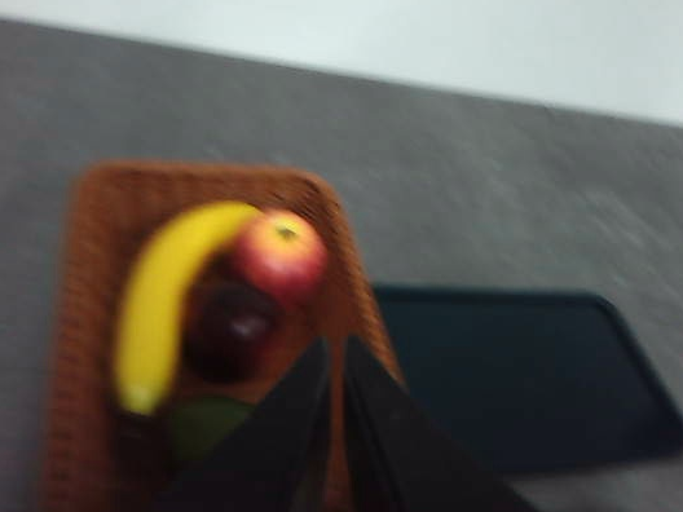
Question: Swiping the banana toward the gripper: right or left, from the camera's view?
Answer: right

Question: If the banana slid straight toward the gripper, which way would it move across this image, right or left?
Answer: right

